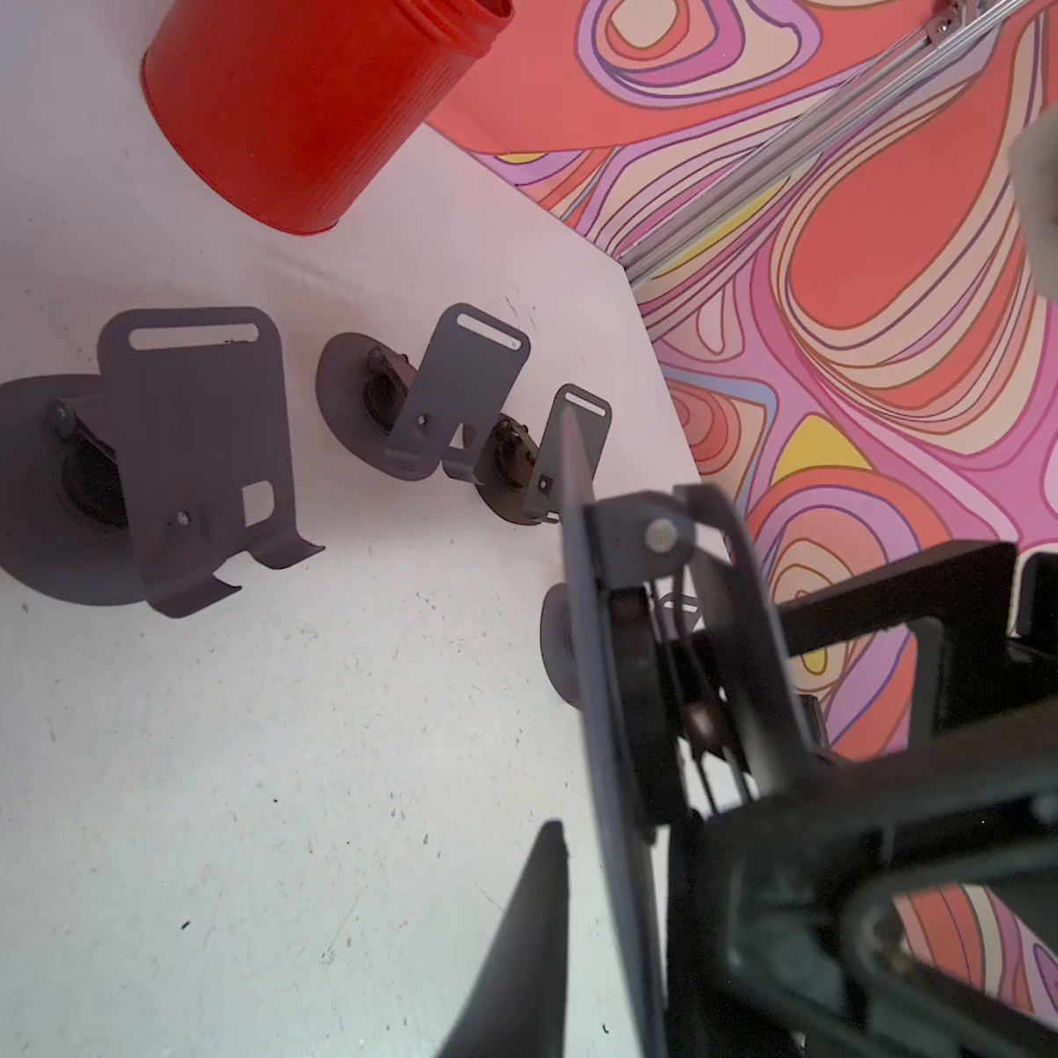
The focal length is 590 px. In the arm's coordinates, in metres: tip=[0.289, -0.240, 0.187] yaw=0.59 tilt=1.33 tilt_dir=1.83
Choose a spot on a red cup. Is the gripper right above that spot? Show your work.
Red cup: pixel (288, 90)
Going straight down, the gripper lands at: (128, 945)
Gap right in the image ≈ -0.098 m (as if seen from straight overhead; perspective puts the point's pixel right of the landing spot)
Gap up in the image ≈ 0.294 m
Image right, in the arm's axes = (cos(yaw), sin(yaw)) = (cos(0.59), sin(0.59)) = (0.831, 0.556)
Image up, in the arm's axes = (-sin(yaw), cos(yaw)) = (-0.556, 0.831)
Move = gap right · image right + gap up · image up = -0.098 · (0.831, 0.556) + 0.294 · (-0.556, 0.831) = (-0.245, 0.190) m
Goal = tip + move = (0.289, -0.240) + (-0.245, 0.190) = (0.044, -0.050) m
Length of the move = √((-0.245)² + 0.190²) = 0.310 m
Lined up (within 0.02 m)? 0.310 ≥ 0.02, so no
